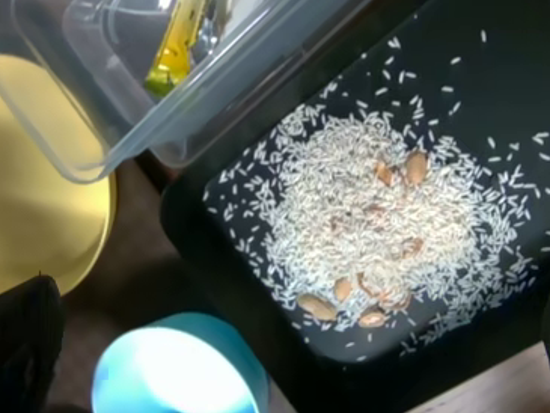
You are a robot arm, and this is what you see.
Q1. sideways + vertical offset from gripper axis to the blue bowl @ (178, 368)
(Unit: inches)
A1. Shift 3.4 inches left and 8.8 inches down.

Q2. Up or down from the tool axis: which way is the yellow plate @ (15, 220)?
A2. It's down.

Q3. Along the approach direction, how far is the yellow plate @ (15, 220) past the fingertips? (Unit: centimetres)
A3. Around 24.6 centimetres forward.

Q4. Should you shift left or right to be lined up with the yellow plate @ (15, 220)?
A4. Hmm, left.

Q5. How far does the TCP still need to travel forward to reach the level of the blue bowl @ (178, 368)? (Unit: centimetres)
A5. Close to 18.1 centimetres.

